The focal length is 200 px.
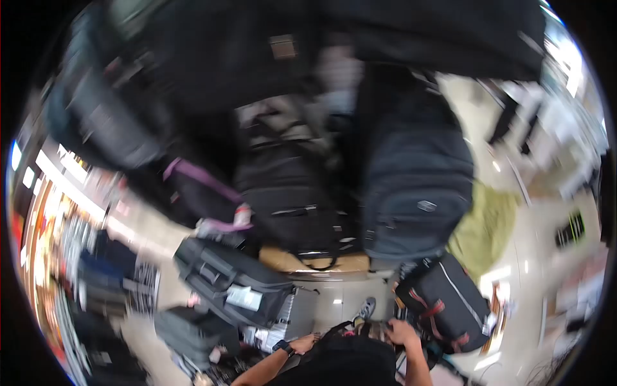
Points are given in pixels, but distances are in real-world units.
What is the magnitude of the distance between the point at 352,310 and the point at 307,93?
149.8 centimetres

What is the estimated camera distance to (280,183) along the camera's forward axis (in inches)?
17.52

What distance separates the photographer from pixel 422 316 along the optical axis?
59.9 cm

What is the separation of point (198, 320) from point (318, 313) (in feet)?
2.947

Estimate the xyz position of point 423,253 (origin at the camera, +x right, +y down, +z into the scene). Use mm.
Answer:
(405, 209, 619)

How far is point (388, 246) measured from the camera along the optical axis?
613 millimetres

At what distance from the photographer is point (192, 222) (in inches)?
30.75

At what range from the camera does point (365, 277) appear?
1340 millimetres

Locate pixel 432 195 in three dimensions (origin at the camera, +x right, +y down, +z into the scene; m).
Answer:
(0.245, -0.003, 0.353)

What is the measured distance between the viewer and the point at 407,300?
0.706 meters

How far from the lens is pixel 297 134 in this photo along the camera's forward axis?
1.526 feet

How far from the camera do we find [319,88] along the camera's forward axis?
498mm

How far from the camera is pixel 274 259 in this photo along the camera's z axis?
108.5 centimetres

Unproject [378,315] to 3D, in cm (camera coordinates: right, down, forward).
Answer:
(47.3, 86.3, 118.9)
